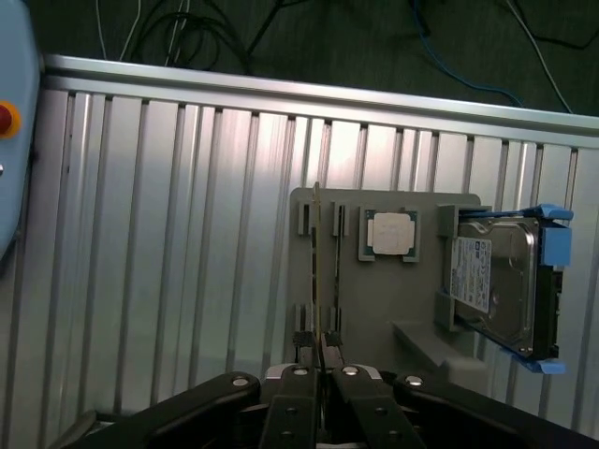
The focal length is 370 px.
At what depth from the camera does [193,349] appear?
402mm

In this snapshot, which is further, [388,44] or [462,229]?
[388,44]

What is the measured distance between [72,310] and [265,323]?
21.1 centimetres

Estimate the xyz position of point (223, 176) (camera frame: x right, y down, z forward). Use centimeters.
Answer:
(-8.1, -5.7, 40.0)

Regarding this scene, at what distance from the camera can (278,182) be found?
15.79 inches

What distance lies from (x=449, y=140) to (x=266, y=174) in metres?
0.205

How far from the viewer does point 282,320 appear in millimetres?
403

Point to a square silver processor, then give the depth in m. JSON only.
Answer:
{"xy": [391, 234], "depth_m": 0.383}

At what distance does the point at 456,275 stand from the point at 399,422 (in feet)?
1.027

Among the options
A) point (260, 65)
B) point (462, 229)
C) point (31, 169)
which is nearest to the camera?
point (462, 229)

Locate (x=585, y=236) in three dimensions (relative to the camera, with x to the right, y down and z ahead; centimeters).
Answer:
(32.5, 0.8, 41.3)

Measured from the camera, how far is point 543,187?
1.341 ft

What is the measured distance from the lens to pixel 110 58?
3.973ft

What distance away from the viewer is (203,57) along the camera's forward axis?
1.201m

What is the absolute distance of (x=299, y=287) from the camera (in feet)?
1.293

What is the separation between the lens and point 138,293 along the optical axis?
15.76 inches

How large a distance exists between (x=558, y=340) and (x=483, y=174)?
0.208m

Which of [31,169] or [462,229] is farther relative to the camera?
[31,169]
